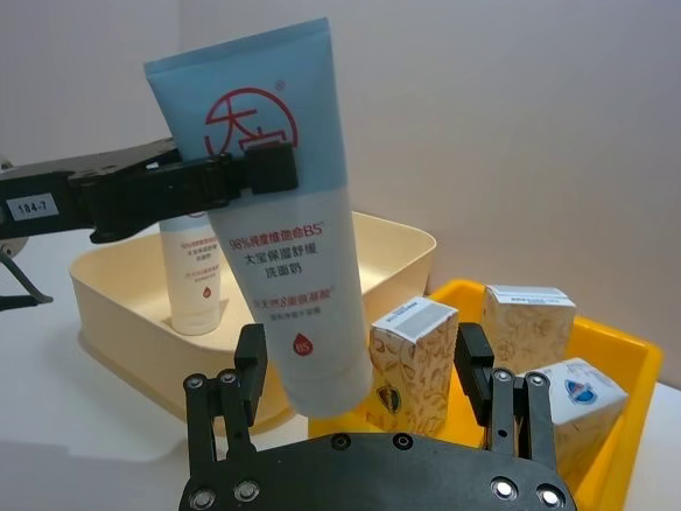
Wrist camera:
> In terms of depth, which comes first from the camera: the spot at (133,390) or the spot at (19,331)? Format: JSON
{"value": "spot at (133,390)"}
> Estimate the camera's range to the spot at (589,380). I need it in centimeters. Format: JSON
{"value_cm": 25.6}
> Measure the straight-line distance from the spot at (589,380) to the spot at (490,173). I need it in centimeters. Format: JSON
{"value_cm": 29.0}
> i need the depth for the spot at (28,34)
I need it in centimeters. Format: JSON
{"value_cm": 61.9}
